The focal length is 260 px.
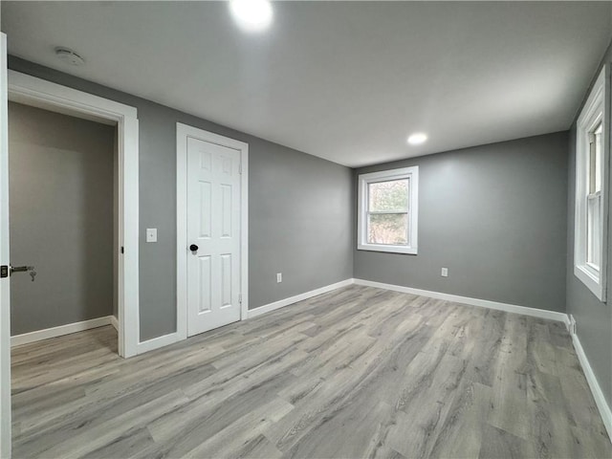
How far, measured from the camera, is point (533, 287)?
3277 millimetres

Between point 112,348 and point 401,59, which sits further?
point 112,348

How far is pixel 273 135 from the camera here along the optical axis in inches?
128

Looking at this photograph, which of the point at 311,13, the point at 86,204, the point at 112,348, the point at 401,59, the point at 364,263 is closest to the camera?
the point at 311,13

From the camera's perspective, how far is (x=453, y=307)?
3613 mm

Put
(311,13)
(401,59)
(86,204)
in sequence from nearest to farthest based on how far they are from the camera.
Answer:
(311,13) → (401,59) → (86,204)

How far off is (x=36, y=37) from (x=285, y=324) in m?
3.01

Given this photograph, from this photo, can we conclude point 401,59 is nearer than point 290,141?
Yes

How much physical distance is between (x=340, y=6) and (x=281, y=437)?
90.4 inches

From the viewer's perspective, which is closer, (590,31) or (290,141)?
(590,31)

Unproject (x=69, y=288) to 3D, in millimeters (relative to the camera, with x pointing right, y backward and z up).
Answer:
(-2552, -2797, -634)

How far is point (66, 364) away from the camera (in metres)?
2.13

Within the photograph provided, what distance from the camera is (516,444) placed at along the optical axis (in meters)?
1.37

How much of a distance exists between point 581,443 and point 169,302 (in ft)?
10.0

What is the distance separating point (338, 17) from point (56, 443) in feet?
8.93

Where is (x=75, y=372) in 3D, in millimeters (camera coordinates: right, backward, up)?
(-1802, -2023, -1115)

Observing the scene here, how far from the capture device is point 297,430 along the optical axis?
146 centimetres

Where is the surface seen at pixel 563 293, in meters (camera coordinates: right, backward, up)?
(3.08, -3.10, -0.76)

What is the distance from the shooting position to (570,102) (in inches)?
92.2

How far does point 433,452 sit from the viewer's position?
1316mm

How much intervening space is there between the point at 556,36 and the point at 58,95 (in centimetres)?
331

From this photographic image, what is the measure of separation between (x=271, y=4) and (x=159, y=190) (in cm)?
182

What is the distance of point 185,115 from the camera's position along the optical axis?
262 cm
